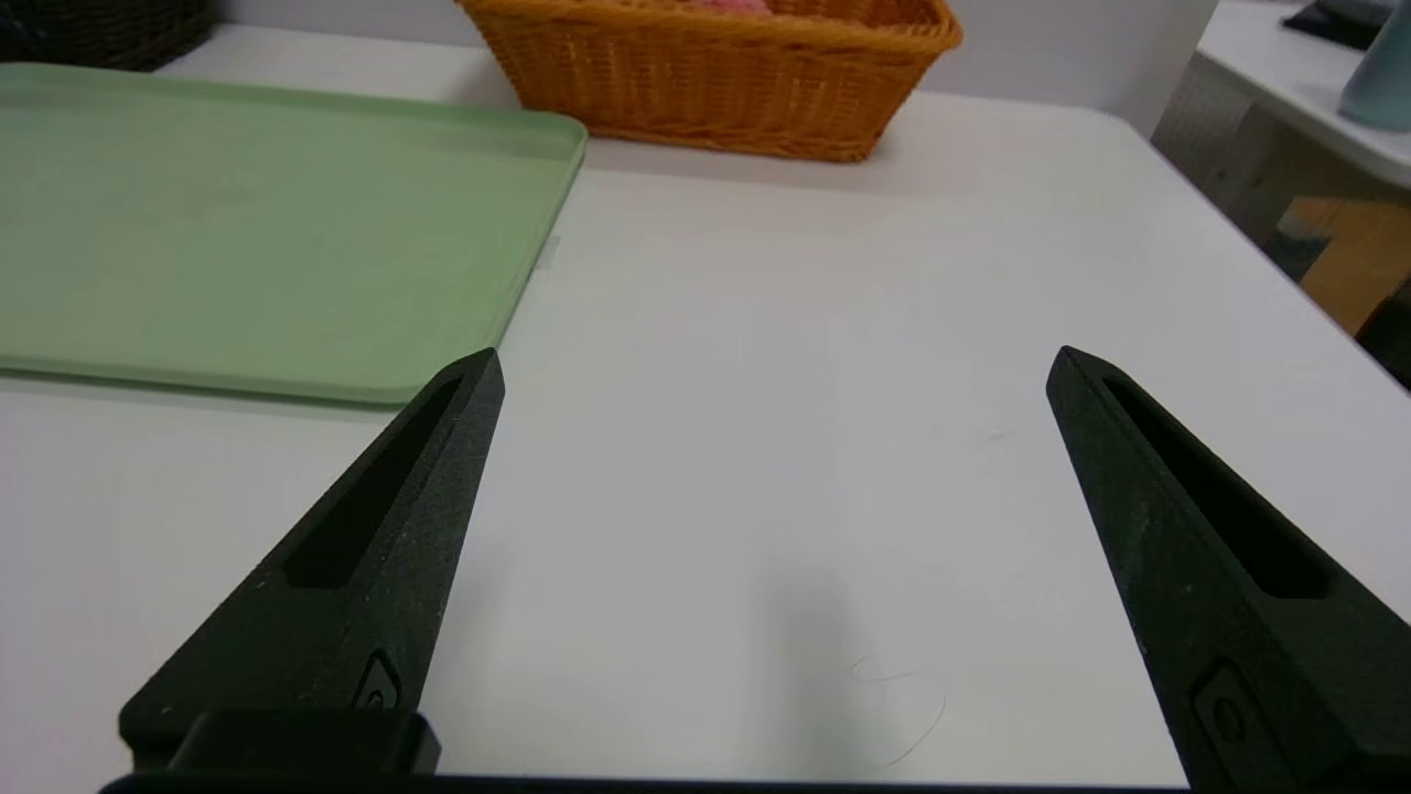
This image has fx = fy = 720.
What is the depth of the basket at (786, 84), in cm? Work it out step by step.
Real size ≈ 24.0 cm
Opposite edges: (510, 81), (917, 81)
Size in the image = 917 - 510 = 407 px
Depth = focal length * real size / size in the image = 720 * 24.0 / 407 = 42.5 cm
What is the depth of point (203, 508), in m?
0.223
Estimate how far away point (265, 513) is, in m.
0.224
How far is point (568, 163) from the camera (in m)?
0.422
